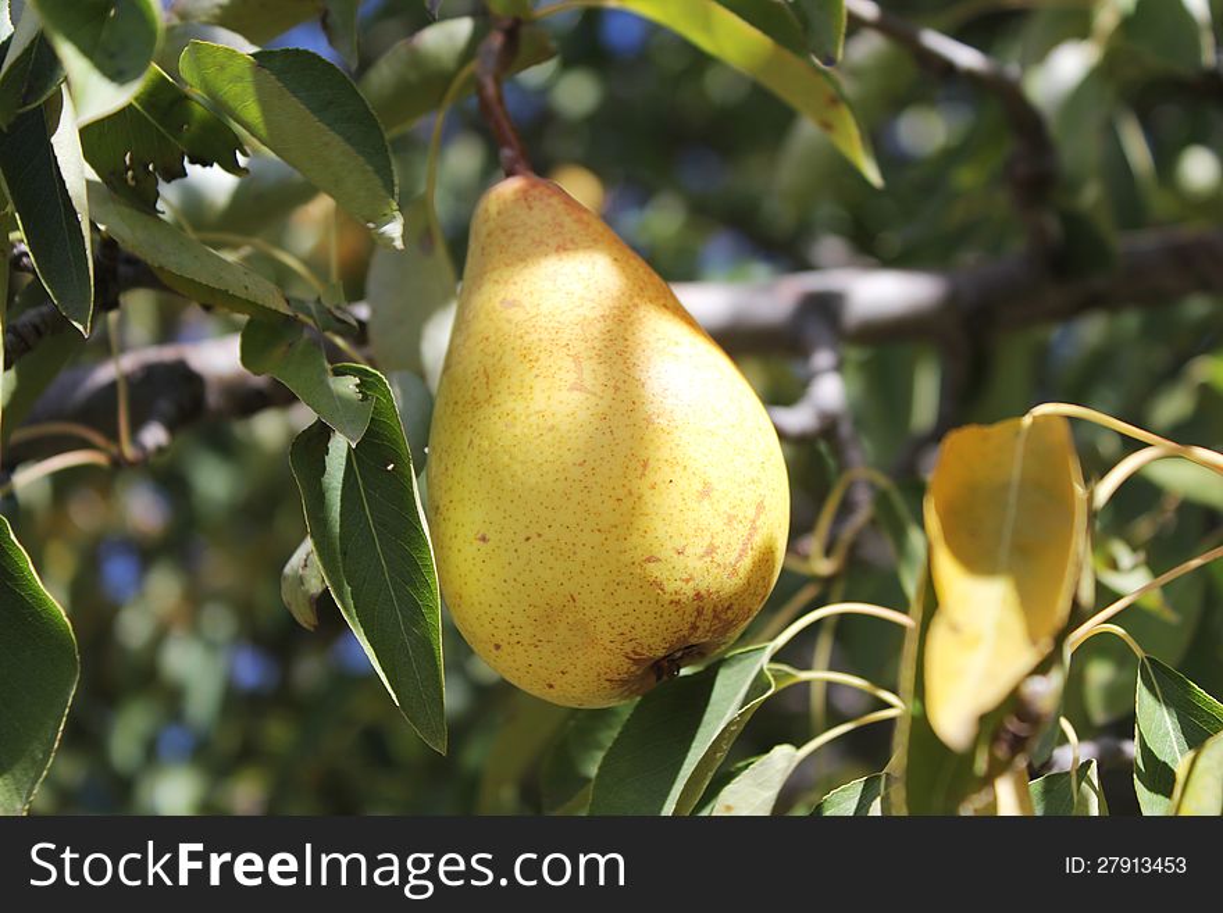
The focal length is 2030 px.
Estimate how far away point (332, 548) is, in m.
0.341
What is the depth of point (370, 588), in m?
0.339
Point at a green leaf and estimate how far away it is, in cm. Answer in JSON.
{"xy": [377, 550], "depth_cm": 34.1}
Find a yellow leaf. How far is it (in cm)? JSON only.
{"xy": [999, 563], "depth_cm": 30.3}
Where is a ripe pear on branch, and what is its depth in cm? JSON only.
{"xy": [595, 462], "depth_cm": 33.0}
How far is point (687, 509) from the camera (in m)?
0.332
